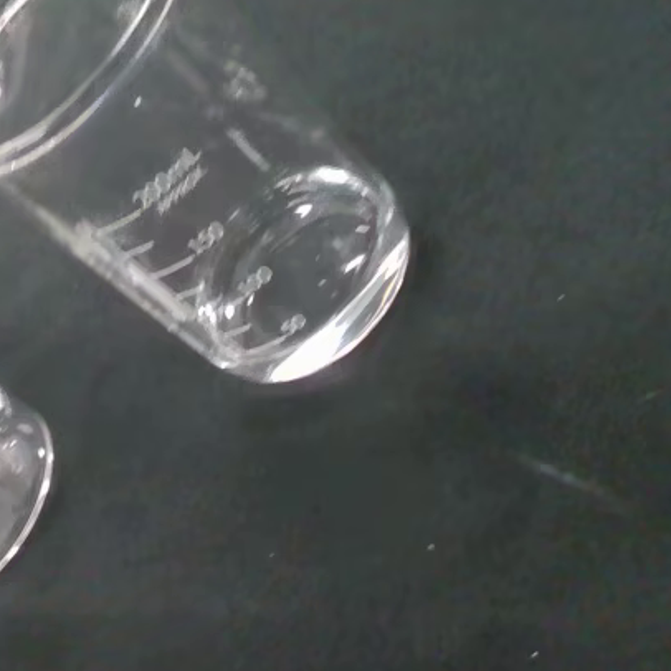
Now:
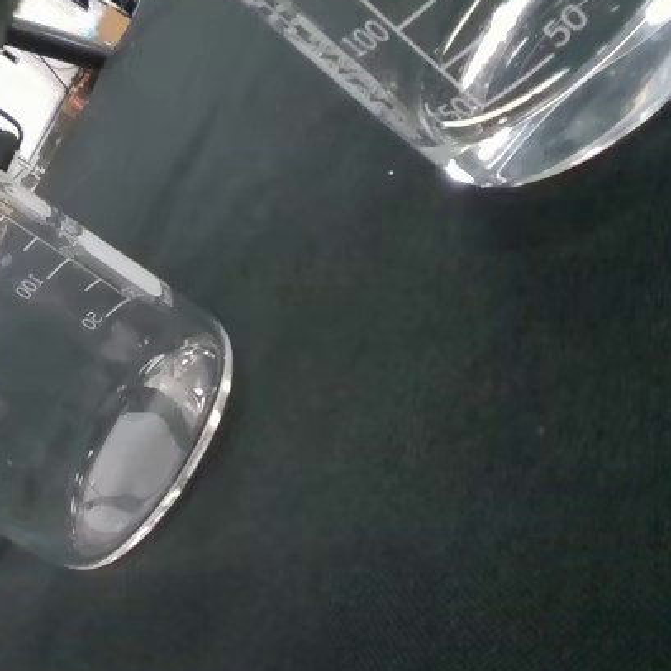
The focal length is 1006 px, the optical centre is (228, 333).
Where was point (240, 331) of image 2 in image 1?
[54, 420]
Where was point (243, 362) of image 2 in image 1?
[60, 450]
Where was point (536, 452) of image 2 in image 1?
[270, 567]
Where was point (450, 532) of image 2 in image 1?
[221, 610]
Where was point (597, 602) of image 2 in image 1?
[301, 661]
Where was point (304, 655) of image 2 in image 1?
out of view
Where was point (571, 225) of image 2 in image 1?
[290, 417]
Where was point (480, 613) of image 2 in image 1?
[240, 662]
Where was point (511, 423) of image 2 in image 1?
[256, 546]
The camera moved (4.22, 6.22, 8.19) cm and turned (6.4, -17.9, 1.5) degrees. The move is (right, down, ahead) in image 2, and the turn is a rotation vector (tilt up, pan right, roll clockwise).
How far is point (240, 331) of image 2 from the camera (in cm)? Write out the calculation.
In image 1: (54, 420)
Lens distortion: small
With the camera's turn undone = (54, 420) rotated by (-6.4, 17.9, -1.5) degrees = (375, 535)
Shift in y = 535 − 331 = 204 px
Pixels from centre = 535 − 333 = 202 px
Depth = (focal length × move down − pixels from centre × move ahead) ÷ shift = (1006 × 6.22 − 202 × 8.19) ÷ 204 = (6257.32 − 1654.38) ÷ 204 = 4602.94 ÷ 204 = 22.6 cm
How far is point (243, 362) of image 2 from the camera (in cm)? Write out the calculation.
In image 1: (60, 450)
Lens distortion: small
With the camera's turn undone = (60, 450) rotated by (-6.4, 17.9, -1.5) degrees = (382, 567)
Shift in y = 567 − 362 = 205 px
Pixels from centre = 567 − 333 = 234 px
Depth = (focal length × move down − pixels from centre × move ahead) ÷ shift = (1006 × 6.22 − 234 × 8.19) ÷ 205 = (6257.32 − 1916.46) ÷ 205 = 4340.86 ÷ 205 = 21.2 cm
